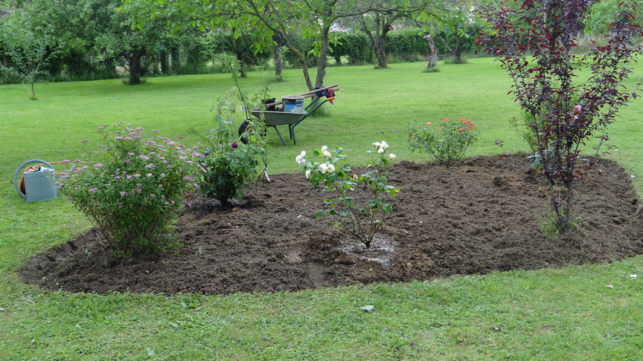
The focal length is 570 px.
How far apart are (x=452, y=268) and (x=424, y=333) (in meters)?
1.01

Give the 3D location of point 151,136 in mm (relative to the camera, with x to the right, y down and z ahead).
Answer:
(-3238, -843, 10734)

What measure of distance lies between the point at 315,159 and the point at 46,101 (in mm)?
12769

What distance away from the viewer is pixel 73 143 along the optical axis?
9809 millimetres

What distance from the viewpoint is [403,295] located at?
3.70 meters

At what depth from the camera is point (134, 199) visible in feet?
12.8

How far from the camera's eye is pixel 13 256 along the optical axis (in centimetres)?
449

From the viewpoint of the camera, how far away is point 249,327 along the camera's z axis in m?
3.35

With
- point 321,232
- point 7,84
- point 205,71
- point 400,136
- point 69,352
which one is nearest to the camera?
point 69,352

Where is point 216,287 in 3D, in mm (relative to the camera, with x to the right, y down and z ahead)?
(-722, 737, 3862)

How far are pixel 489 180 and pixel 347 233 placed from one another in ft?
7.86

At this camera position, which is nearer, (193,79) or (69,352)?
(69,352)

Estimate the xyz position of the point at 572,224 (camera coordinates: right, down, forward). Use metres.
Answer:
(1.99, 0.35, 4.50)

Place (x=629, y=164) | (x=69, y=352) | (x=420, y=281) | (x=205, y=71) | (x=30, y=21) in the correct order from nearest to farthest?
(x=69, y=352)
(x=420, y=281)
(x=629, y=164)
(x=30, y=21)
(x=205, y=71)

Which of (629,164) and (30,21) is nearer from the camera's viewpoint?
(629,164)

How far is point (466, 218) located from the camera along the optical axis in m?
5.10

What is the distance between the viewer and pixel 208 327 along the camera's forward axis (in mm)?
3353

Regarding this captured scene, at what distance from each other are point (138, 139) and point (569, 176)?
3290 millimetres

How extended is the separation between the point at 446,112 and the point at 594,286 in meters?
8.78

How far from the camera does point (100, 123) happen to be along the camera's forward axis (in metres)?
12.2

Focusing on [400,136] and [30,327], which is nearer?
[30,327]

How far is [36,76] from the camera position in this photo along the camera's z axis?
23654 millimetres

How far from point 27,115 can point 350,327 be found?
13042mm
